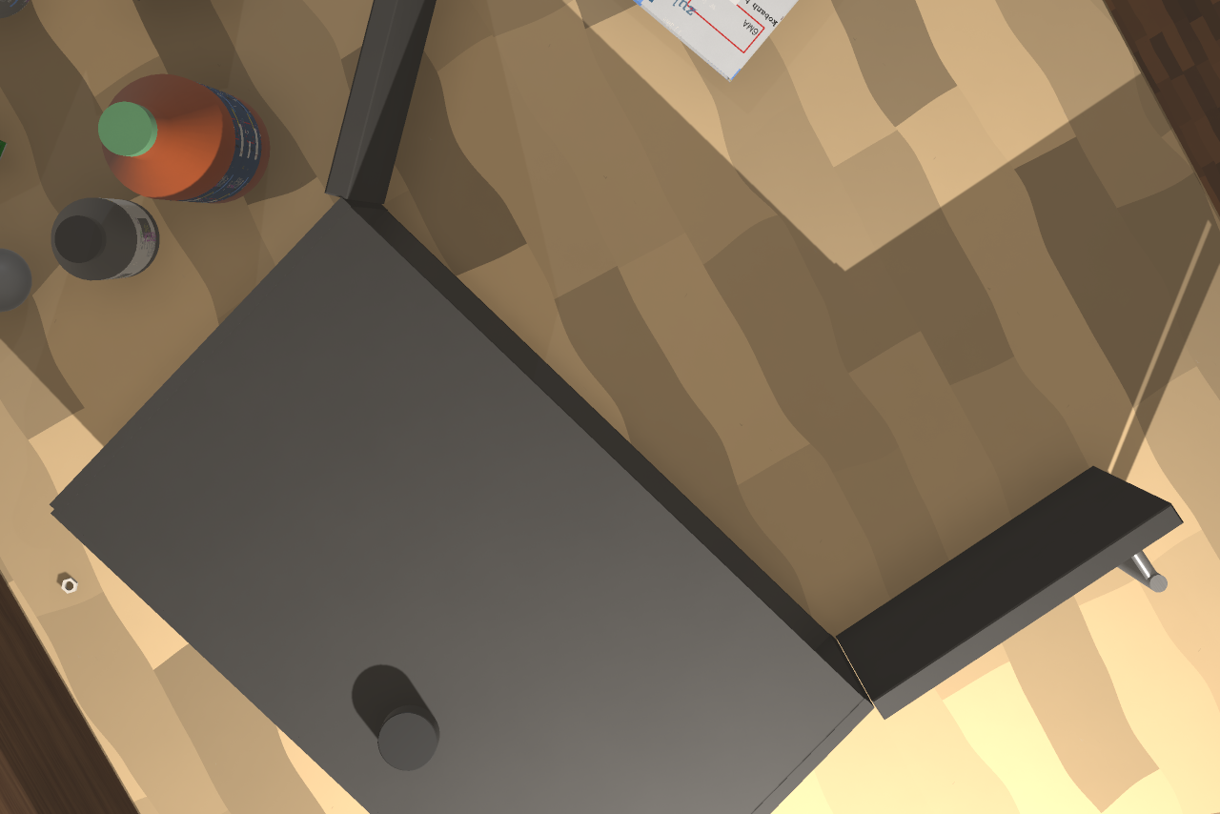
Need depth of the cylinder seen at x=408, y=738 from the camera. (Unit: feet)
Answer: 4.6 ft.
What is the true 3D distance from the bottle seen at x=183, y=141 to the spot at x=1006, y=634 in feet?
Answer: 1.9 ft.
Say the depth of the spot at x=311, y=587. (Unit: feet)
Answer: 4.6 ft.
